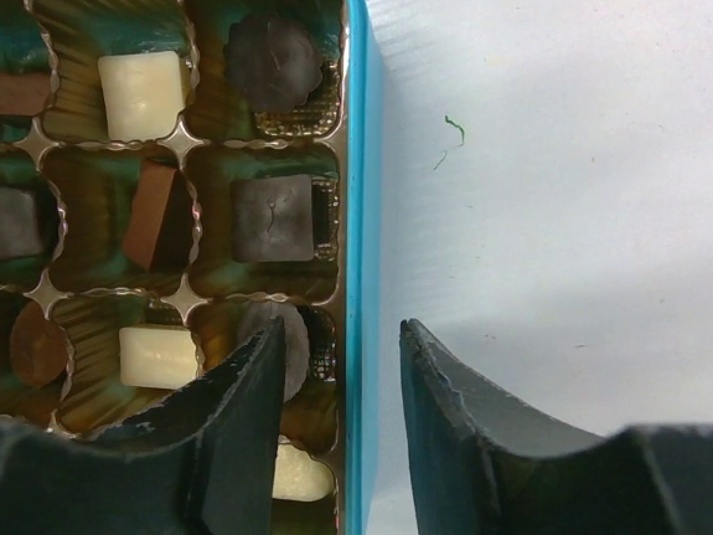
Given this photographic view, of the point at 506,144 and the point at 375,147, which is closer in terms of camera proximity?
the point at 375,147

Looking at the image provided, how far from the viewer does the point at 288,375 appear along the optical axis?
167 millimetres

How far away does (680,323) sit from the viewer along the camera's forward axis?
181 mm

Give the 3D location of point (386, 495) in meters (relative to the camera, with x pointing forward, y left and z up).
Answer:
(0.200, -0.011, -0.085)

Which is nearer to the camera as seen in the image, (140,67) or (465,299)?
(140,67)

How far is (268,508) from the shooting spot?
0.112 meters

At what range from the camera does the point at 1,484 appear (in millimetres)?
32

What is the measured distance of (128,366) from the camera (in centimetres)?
18.3

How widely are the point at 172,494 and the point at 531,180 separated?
0.518 feet

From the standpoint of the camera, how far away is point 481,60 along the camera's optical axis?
0.177 metres

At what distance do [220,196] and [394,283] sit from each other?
0.221 feet

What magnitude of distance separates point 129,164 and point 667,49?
0.176m

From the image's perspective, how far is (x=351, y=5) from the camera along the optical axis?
0.408 feet

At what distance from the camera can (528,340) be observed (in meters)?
0.187

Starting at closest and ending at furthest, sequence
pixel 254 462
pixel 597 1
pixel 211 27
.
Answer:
pixel 254 462 < pixel 211 27 < pixel 597 1

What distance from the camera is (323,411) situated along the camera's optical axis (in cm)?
16.5

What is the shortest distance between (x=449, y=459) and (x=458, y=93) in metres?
0.137

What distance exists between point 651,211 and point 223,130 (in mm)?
139

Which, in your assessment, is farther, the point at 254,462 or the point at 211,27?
the point at 211,27

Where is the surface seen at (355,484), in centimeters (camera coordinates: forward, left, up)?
(13.9, 0.0, -5.6)

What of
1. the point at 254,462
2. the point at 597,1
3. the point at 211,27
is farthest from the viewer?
the point at 597,1

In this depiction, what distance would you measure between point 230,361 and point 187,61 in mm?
107

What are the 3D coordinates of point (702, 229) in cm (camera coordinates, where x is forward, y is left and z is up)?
(17.6, -11.3, 1.3)
